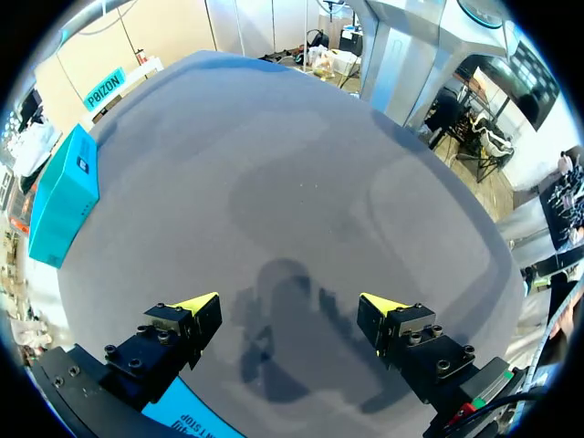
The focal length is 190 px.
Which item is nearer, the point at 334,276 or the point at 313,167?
the point at 334,276

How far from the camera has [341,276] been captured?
0.795 feet

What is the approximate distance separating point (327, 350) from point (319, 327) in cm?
3.6

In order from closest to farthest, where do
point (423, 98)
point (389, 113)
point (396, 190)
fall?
point (396, 190), point (423, 98), point (389, 113)

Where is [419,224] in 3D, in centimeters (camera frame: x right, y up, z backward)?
(21.2, -0.1, -26.7)

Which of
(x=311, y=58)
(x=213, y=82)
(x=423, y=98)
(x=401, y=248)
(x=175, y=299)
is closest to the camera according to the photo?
(x=175, y=299)

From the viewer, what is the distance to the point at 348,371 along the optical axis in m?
0.19

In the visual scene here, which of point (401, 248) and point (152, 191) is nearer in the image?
point (401, 248)

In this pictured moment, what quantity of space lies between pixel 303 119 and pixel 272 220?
22.6 cm

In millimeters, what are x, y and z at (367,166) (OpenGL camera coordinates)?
(132, 98, -305)

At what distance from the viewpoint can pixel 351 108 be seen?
36.6cm

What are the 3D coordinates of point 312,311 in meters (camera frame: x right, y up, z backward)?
(0.028, -0.112, -0.227)

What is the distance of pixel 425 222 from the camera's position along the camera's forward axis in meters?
0.27

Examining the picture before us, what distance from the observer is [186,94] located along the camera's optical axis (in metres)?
0.42

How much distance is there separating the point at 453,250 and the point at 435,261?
5.3cm

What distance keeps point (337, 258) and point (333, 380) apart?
0.17 m

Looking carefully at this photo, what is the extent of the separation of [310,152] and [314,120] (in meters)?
0.09

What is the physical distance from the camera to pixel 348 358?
0.660 feet

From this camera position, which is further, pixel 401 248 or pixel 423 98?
pixel 423 98

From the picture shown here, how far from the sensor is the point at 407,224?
266mm

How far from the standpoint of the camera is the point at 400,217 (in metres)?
0.27

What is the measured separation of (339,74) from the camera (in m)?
1.74

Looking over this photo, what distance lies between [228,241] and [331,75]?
2.29 metres
